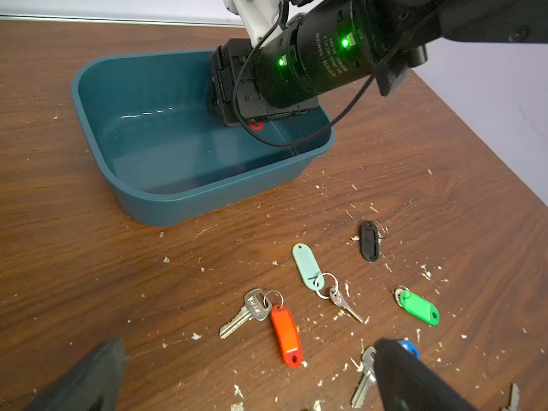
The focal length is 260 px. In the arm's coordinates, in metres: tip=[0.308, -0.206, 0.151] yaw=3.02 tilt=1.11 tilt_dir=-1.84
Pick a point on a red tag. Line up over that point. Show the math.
Red tag: pixel (283, 323)
Spot straight below the gripper: (194, 373)
Gap right in the picture: about 0.073 m
Gap up in the picture: about 0.035 m
Picture right, in the arm's axes = (cos(yaw), sin(yaw)) = (cos(3.02), sin(3.02)) = (-0.993, 0.121)
Picture up, in the arm's axes = (-sin(yaw), cos(yaw)) = (-0.121, -0.993)
Move = gap right * picture right + gap up * picture up = 0.073 * (-0.993, 0.121) + 0.035 * (-0.121, -0.993) = (-0.077, -0.026) m
New position = tip + move = (0.308, -0.206) + (-0.077, -0.026) = (0.231, -0.232) m
Distance to move = sqrt((-0.077)^2 + (-0.026)^2) = 0.081 m
Lined up before the move (within 0.02 m)? 0.081 >= 0.02, so no
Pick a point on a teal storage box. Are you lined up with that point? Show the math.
Teal storage box: pixel (179, 165)
Spot straight below the gripper: (194, 373)
Gap right in the picture: about -0.036 m
Gap up in the picture: about 0.183 m
Picture right, in the arm's axes = (cos(yaw), sin(yaw)) = (cos(3.02), sin(3.02)) = (-0.993, 0.121)
Picture up, in the arm's axes = (-sin(yaw), cos(yaw)) = (-0.121, -0.993)
Move = gap right * picture right + gap up * picture up = -0.036 * (-0.993, 0.121) + 0.183 * (-0.121, -0.993) = (0.014, -0.186) m
New position = tip + move = (0.308, -0.206) + (0.014, -0.186) = (0.322, -0.392) m
Distance to move = sqrt(0.014^2 + (-0.186)^2) = 0.187 m
Lined up (within 0.02 m)? 0.187 >= 0.02, so no
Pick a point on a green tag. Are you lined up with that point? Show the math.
Green tag: pixel (416, 305)
Spot straight below the gripper: (194, 373)
Gap right in the picture: about 0.234 m
Gap up in the picture: about 0.061 m
Picture right, in the arm's axes = (cos(yaw), sin(yaw)) = (cos(3.02), sin(3.02)) = (-0.993, 0.121)
Picture up, in the arm's axes = (-sin(yaw), cos(yaw)) = (-0.121, -0.993)
Move = gap right * picture right + gap up * picture up = 0.234 * (-0.993, 0.121) + 0.061 * (-0.121, -0.993) = (-0.240, -0.032) m
New position = tip + move = (0.308, -0.206) + (-0.240, -0.032) = (0.068, -0.238) m
Distance to move = sqrt((-0.240)^2 + (-0.032)^2) = 0.242 m
Lined up (within 0.02 m)? 0.242 >= 0.02, so no
